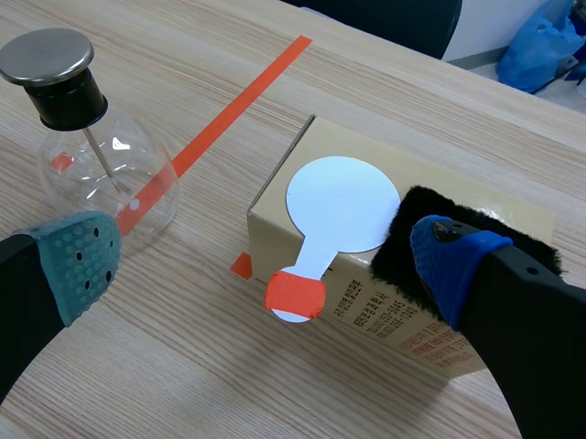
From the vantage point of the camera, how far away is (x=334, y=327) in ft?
0.96

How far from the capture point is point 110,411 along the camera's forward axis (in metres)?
0.25

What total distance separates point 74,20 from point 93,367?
481 mm

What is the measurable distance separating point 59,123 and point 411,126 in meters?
0.35

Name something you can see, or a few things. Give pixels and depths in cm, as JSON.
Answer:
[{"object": "paddle", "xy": [339, 204], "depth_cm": 22.7}, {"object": "fur", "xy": [403, 240], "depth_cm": 21.3}]

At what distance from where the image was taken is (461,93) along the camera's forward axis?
456 millimetres

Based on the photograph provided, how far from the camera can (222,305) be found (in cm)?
29.7

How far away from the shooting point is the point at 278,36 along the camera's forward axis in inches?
19.68

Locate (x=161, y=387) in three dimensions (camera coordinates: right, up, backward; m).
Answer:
(-0.101, -0.126, -0.262)

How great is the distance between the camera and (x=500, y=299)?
0.08 meters

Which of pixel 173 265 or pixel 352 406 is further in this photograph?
pixel 173 265

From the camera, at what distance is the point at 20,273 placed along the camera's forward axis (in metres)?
0.07

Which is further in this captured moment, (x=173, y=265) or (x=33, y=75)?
(x=173, y=265)

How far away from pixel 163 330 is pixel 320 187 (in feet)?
0.57

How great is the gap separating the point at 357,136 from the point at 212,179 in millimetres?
170

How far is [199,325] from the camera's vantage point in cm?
28.8

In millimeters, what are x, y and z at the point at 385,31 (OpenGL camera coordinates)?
(130, 280, -534)

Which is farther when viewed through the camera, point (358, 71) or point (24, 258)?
point (358, 71)
